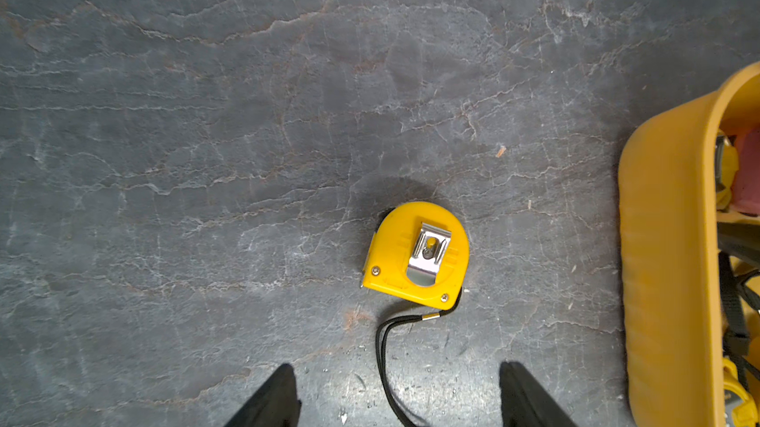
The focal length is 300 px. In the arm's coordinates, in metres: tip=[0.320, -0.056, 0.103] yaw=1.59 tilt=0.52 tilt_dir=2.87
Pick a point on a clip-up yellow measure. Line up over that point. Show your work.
Clip-up yellow measure: pixel (415, 266)
Going straight down, the gripper lands at: (370, 304)
Gap right in the image ≈ 0.023 m
Gap up in the image ≈ 0.026 m
Image right, in the arm's axes = (cos(yaw), sin(yaw)) = (cos(1.59), sin(1.59)) = (-0.019, 1.000)
Image up, in the arm's axes = (-sin(yaw), cos(yaw)) = (-1.000, -0.019)
Move = gap right × image right + gap up × image up = 0.023 × (-0.019, 1.000) + 0.026 × (-1.000, -0.019) = (-0.026, 0.023) m
Goal = tip + move = (0.320, -0.056) + (-0.026, 0.023) = (0.294, -0.033) m
Length of the move = √((-0.026)² + 0.023²) = 0.035 m
Lined up to begin with (within 0.02 m)? 0.035 ≥ 0.02, so no
